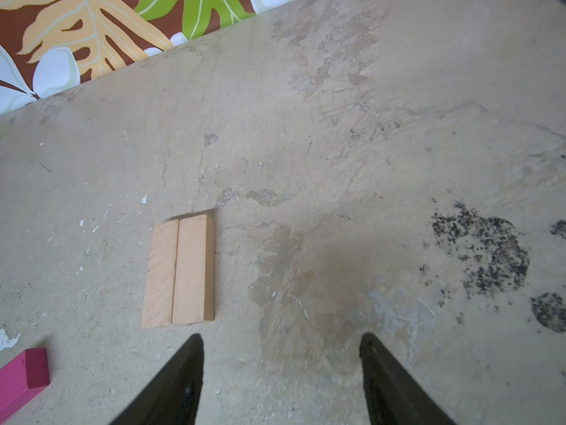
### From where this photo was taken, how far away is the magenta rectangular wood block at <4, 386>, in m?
0.175 metres

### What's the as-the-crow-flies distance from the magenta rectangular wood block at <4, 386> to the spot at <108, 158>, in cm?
20.2 centimetres

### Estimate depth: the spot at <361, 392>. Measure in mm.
139 millimetres

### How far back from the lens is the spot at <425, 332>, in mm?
143 millimetres

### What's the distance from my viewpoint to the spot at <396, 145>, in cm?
19.5 centimetres

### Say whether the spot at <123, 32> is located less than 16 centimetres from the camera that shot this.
No

